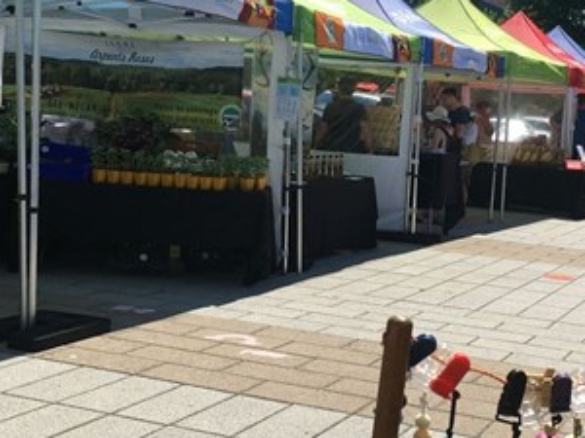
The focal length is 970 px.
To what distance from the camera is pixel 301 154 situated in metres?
8.82

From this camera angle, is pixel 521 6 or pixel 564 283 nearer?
pixel 564 283

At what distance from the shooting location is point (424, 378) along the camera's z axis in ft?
6.25

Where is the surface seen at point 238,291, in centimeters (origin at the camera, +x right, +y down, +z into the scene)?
(-44, 60, 815)

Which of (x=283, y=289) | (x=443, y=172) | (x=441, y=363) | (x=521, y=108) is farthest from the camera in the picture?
(x=521, y=108)

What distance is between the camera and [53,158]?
872 centimetres

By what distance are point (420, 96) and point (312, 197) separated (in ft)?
9.86

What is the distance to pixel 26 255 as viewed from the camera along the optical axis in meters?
6.22

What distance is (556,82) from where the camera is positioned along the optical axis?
14.8m

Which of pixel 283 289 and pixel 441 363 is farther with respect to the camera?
pixel 283 289

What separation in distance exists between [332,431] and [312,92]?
544 cm

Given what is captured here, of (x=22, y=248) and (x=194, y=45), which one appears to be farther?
(x=194, y=45)

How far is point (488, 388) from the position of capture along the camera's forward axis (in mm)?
5403

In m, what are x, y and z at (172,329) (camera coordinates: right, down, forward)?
(-0.80, 0.74, 6.62)

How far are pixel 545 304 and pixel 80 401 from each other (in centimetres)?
450

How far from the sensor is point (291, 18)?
8387 mm

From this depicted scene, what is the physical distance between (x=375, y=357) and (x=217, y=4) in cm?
297

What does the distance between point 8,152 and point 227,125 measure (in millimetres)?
1943

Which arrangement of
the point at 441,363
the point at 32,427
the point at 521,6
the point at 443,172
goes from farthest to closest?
the point at 521,6
the point at 443,172
the point at 32,427
the point at 441,363

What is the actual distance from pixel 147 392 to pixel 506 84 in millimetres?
10667

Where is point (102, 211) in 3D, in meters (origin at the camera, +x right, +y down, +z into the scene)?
(-1.62, -0.07, 8.54)

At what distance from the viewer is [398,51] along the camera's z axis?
10.4 meters

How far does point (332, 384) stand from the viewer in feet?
17.7
